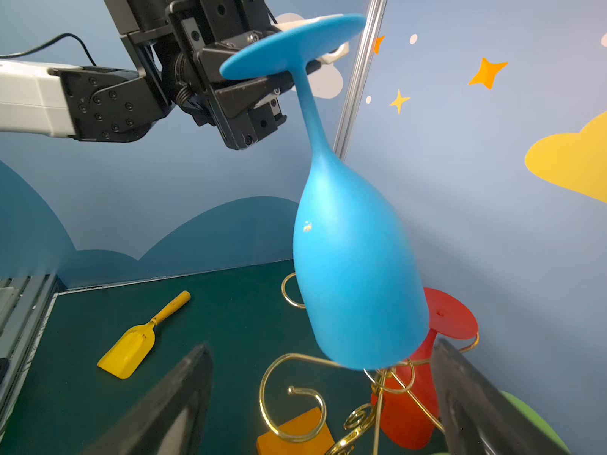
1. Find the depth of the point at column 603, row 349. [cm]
35.5 centimetres
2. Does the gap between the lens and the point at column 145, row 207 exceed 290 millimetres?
Yes
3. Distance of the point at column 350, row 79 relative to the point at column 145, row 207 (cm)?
67.1 centimetres
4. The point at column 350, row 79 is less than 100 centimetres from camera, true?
Yes
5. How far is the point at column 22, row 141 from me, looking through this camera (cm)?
52.9 centimetres
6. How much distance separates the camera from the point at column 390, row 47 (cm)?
65.7 centimetres
